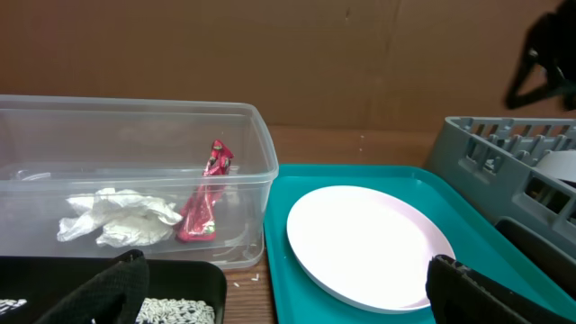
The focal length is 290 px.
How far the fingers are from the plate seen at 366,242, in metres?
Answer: 0.266
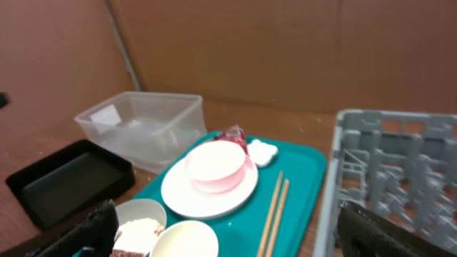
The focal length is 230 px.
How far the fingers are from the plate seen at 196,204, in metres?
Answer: 0.340
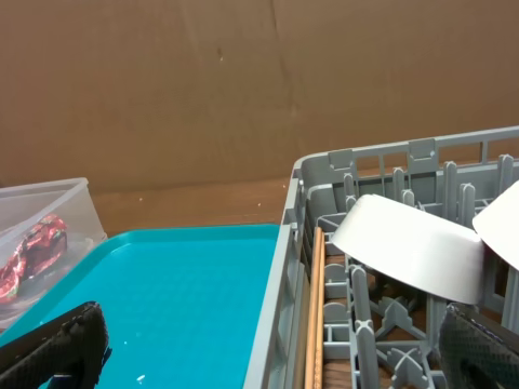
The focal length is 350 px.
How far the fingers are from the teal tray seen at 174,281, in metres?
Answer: 0.359
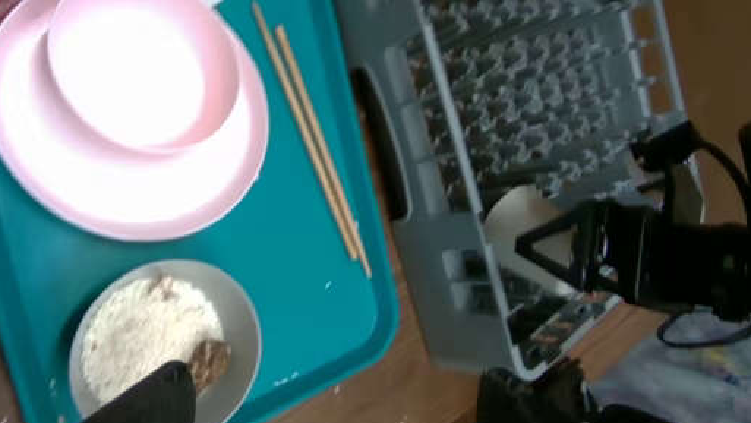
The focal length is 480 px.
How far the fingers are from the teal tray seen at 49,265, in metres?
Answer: 0.283
